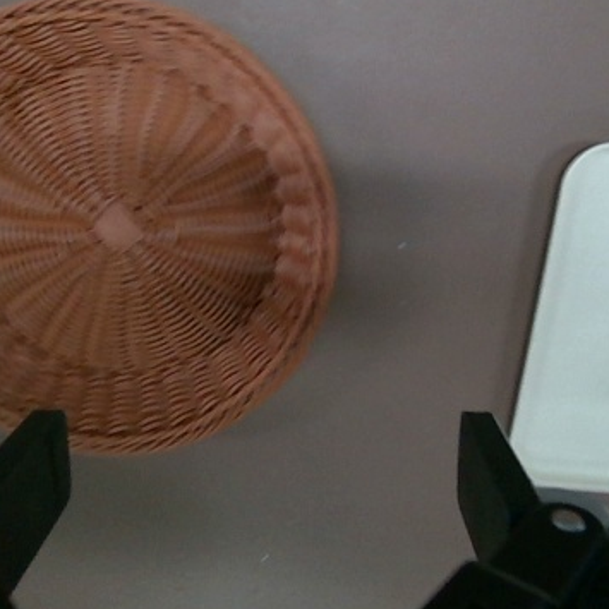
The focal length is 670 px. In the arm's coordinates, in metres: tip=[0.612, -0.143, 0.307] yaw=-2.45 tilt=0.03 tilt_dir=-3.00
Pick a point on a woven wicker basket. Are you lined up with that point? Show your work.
Woven wicker basket: at (98, 211)
Where the gripper would land: (287, 211)
Error right in the image ~ -0.128 m
Error up in the image ~ -0.001 m
Image right, in the arm's axes = (cos(yaw), sin(yaw)) = (cos(-2.45), sin(-2.45)) = (-0.770, -0.638)
Image up, in the arm's axes = (-sin(yaw), cos(yaw)) = (0.638, -0.770)
Move = error right * image right + error up * image up = -0.128 * (-0.770, -0.638) + (-0.001) * (0.638, -0.770) = (0.098, 0.082) m
Target = tip + move = (0.612, -0.143) + (0.098, 0.082) = (0.710, -0.061) m
Distance to move = sqrt(0.098**2 + 0.082**2) = 0.128 m
Lined up (within 0.02 m)? 0.128 >= 0.02, so no
